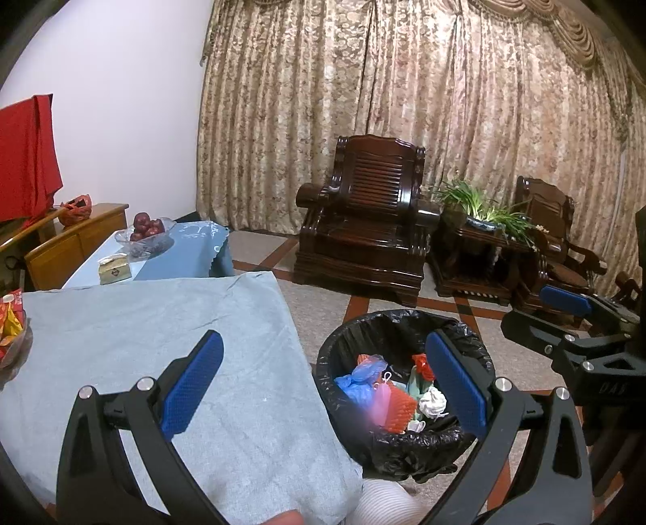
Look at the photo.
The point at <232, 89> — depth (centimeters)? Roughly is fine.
189 centimeters

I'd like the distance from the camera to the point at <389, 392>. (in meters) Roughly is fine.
0.42 meters

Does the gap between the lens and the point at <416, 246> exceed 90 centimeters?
yes

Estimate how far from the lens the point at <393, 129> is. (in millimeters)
1753 millimeters

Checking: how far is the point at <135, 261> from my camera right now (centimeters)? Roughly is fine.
70 centimeters

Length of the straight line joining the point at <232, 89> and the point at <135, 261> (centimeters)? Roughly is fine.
211 centimeters

